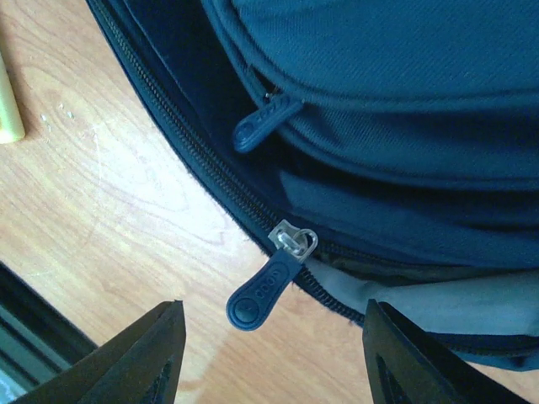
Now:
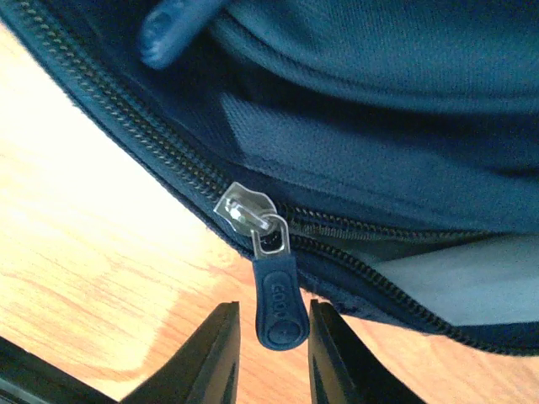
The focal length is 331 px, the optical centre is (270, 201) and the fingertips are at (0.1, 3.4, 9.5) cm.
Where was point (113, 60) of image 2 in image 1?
[216, 147]
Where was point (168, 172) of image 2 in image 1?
[242, 213]
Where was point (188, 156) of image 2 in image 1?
[256, 203]
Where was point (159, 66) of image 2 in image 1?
[244, 152]
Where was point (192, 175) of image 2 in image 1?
[257, 215]
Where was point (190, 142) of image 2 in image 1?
[258, 196]
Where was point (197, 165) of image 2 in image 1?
[261, 209]
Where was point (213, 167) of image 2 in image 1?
[271, 211]
